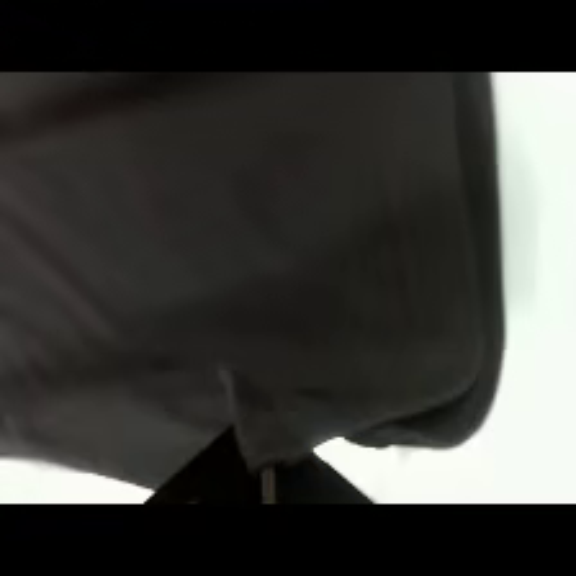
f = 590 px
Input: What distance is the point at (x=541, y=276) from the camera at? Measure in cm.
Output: About 15.5 cm
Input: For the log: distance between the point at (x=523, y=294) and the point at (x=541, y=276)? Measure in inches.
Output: About 0.3 in
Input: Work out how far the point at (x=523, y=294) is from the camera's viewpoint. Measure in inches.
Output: About 6.3 in
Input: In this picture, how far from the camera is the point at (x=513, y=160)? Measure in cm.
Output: About 14.7 cm
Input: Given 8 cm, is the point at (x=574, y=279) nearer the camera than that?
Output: No
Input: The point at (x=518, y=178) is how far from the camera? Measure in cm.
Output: About 14.8 cm
